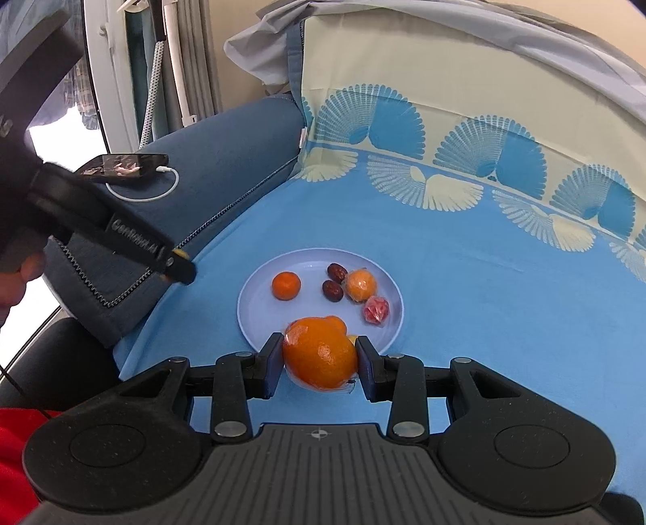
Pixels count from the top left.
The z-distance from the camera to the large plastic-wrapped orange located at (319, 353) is 12.2 cm.
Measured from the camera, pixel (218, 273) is 41.7 cm away.
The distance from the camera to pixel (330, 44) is 56.3 cm.
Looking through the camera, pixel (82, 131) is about 145.7 cm away.
